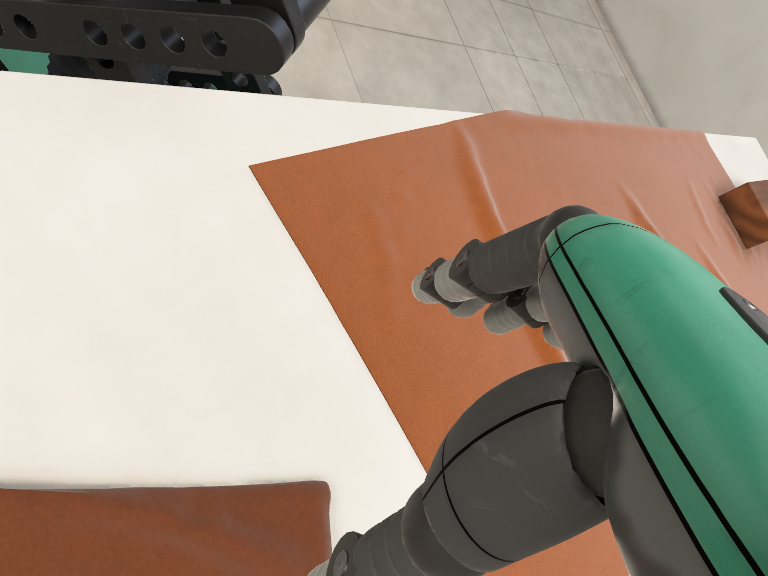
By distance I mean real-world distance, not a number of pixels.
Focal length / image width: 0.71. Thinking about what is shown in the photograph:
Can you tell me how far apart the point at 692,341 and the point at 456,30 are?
221.7 centimetres

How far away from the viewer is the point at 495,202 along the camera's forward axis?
536 mm

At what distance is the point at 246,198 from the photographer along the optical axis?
0.381 meters

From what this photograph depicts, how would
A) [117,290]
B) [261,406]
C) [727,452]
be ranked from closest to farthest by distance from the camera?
[727,452] → [117,290] → [261,406]

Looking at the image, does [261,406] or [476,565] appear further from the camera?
[261,406]

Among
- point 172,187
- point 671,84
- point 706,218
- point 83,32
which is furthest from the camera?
point 671,84

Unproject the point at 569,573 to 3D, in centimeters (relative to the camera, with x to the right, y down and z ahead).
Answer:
(13.8, 21.3, 41.3)

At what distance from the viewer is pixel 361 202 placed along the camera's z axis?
438 mm

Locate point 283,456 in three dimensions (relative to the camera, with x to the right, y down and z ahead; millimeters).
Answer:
(-59, 100, 328)

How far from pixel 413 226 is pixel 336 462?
0.205 metres

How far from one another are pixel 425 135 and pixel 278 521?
14.00 inches

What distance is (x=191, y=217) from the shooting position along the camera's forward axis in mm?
353

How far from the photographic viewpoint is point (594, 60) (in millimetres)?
2670

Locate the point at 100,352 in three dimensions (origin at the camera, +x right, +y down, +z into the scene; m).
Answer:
(-0.150, 0.034, 0.294)

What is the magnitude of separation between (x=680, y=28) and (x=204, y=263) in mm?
3052

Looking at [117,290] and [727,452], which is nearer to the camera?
[727,452]

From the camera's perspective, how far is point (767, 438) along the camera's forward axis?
0.071 meters

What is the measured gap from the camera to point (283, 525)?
0.304 m

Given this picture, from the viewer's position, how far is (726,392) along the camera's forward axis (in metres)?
0.077

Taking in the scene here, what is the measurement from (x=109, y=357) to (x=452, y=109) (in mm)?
1731

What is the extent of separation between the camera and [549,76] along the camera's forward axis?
2345mm

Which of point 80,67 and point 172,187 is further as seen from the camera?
point 80,67

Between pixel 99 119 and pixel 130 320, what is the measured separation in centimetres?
13.2
